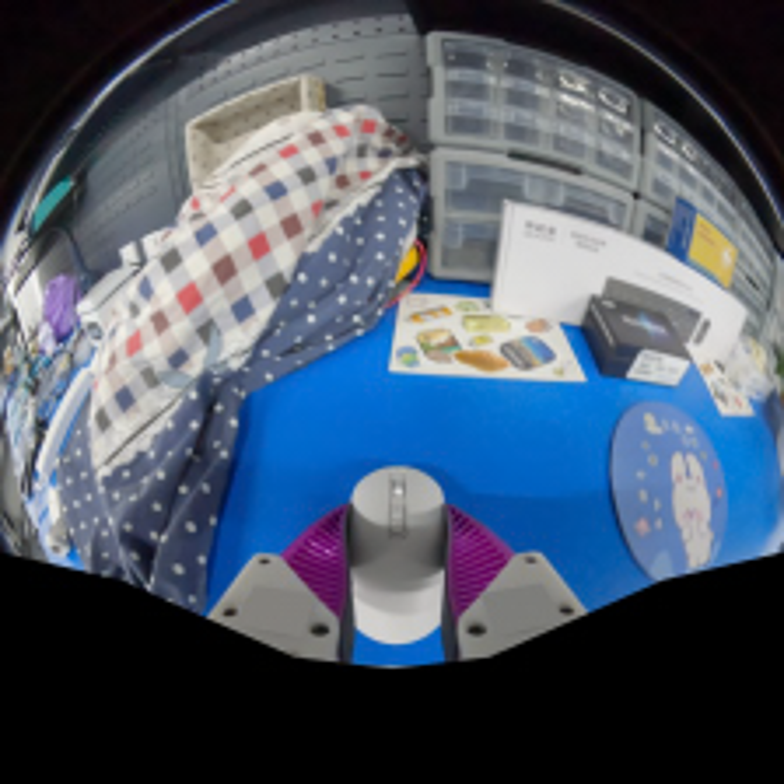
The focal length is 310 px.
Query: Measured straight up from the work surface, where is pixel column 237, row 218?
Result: 159 millimeters.
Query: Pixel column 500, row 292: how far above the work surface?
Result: 34 millimeters.
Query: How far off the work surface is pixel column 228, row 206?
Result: 171 millimeters.
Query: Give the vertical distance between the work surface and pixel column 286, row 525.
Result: 0 millimeters.
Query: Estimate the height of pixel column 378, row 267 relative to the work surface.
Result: 76 millimeters.
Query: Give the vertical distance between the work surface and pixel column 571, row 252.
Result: 100 millimeters.
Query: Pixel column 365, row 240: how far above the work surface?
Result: 100 millimeters.
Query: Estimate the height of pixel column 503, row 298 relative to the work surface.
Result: 26 millimeters.
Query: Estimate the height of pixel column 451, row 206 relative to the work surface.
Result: 116 millimeters.
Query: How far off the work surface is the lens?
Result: 209 millimeters.
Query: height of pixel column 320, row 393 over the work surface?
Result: 0 millimeters.
